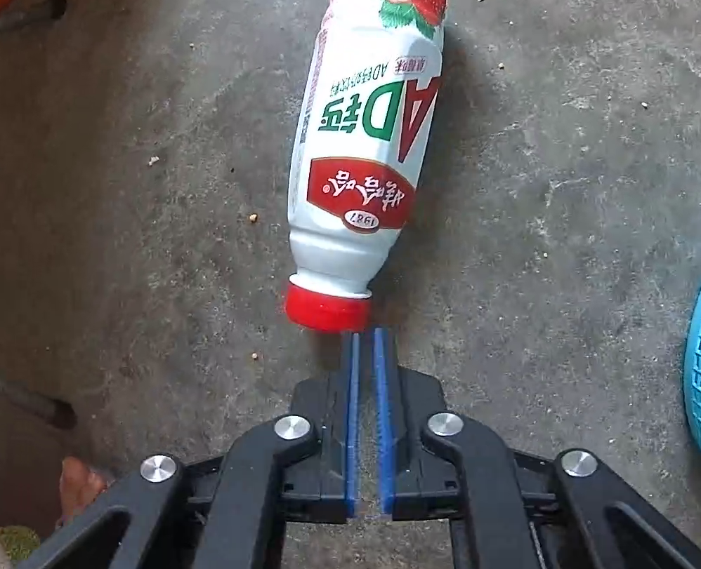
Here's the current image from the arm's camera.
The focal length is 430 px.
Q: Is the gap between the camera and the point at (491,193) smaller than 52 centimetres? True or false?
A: True
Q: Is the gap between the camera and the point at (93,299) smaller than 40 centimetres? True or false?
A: True
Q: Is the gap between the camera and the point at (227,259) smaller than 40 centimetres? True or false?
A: True
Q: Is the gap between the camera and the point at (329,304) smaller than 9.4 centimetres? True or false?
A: False
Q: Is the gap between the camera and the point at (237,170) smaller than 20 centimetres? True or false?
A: False
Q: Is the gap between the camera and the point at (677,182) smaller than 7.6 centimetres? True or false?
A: False
